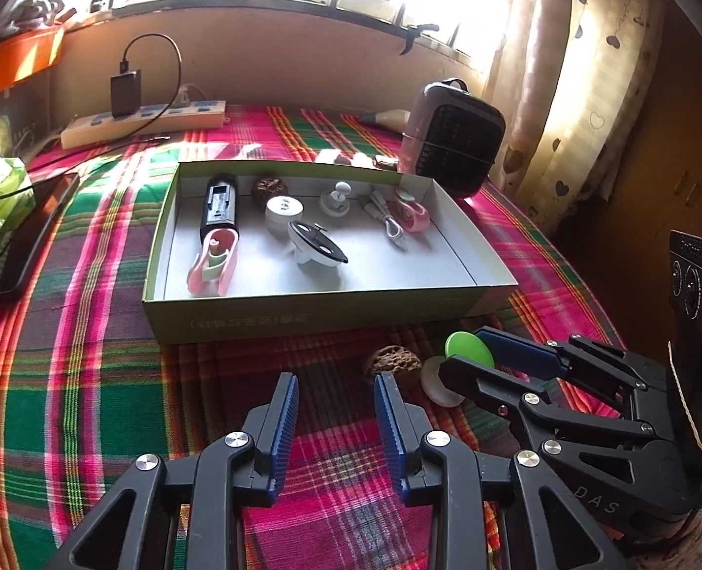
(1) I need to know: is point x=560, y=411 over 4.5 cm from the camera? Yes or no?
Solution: Yes
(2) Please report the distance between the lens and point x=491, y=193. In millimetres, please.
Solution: Along the camera's viewing axis, point x=491, y=193 is 450 mm out.
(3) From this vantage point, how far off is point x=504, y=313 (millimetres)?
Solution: Point x=504, y=313 lies at roughly 236 mm from the camera.
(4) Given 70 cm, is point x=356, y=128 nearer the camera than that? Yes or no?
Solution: Yes
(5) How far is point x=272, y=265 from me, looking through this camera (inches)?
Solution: Point x=272, y=265 is at a depth of 7.7 in.
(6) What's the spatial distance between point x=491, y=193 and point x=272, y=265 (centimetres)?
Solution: In the real scene, point x=491, y=193 and point x=272, y=265 are separated by 40.7 cm, point to point.
